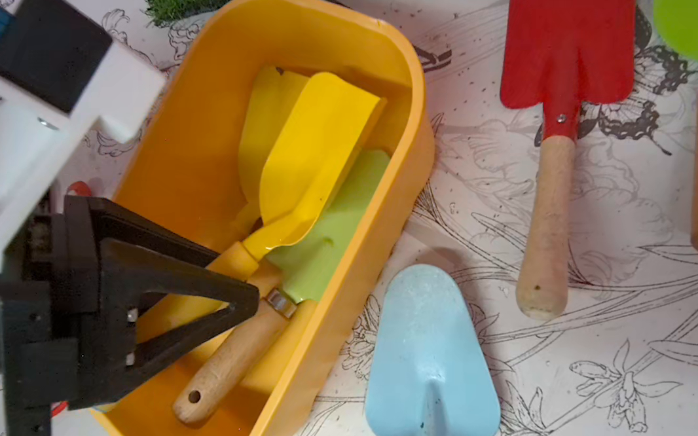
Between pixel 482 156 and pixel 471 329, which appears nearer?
pixel 471 329

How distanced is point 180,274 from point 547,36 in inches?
8.76

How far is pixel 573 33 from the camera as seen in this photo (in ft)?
0.789

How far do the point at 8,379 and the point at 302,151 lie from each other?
156mm

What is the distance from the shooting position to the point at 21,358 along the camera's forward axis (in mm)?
161

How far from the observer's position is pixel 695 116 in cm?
21.1

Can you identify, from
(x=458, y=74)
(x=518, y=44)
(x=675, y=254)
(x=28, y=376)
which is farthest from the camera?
(x=458, y=74)

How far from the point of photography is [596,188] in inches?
8.77

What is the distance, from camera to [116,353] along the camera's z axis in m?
0.183

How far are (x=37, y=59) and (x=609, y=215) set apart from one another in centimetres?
24.4

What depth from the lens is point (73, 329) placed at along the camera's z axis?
17.1cm

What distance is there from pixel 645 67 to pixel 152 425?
325 millimetres

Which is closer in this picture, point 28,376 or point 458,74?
point 28,376

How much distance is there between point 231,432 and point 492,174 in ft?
0.678

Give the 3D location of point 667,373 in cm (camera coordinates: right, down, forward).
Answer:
(14.9, 6.7, 18.5)

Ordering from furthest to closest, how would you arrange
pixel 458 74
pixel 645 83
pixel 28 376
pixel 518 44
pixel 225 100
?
pixel 225 100 > pixel 458 74 > pixel 518 44 > pixel 645 83 > pixel 28 376

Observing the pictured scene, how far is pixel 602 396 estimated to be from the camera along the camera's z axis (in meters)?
0.195

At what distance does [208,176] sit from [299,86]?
0.280ft

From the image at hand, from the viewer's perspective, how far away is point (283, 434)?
0.230 meters

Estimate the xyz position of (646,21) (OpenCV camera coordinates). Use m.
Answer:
(0.162, -0.099, 0.235)

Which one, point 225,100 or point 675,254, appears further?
point 225,100

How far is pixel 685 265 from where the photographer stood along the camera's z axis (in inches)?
7.65

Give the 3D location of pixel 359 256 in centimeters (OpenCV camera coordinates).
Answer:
(0.6, 1.8, 20.8)
